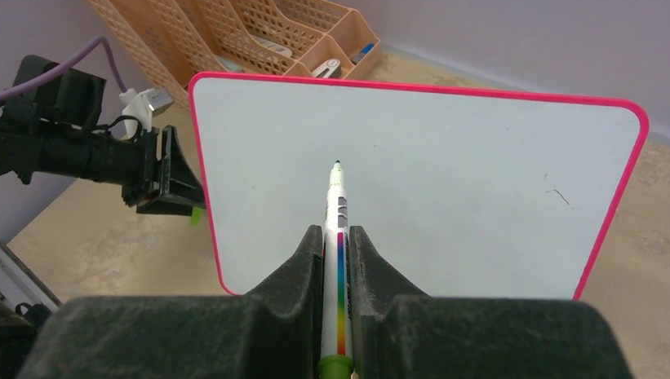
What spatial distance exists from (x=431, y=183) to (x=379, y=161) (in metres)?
0.055

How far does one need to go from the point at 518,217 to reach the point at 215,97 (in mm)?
324

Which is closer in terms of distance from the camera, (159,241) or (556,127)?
(556,127)

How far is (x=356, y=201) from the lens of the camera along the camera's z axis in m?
0.373

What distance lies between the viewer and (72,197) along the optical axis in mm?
651

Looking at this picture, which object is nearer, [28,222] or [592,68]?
[592,68]

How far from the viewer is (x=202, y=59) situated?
0.659 meters

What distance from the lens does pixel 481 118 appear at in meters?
0.305

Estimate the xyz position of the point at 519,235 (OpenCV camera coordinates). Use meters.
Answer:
(0.177, 0.045, 0.335)

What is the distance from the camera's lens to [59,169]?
388mm

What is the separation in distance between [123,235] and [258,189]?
33.6cm

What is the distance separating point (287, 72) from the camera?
611 mm

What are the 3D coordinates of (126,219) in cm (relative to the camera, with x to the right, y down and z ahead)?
(-35.8, 5.2, 60.8)

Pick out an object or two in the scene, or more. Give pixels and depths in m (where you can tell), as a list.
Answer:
- orange file rack (258, 28)
- white rainbow-striped marker (335, 215): 0.146 m

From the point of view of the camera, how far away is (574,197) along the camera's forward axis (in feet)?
1.004

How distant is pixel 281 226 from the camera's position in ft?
1.354

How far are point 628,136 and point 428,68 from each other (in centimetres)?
45.1

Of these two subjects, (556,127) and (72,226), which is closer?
(556,127)
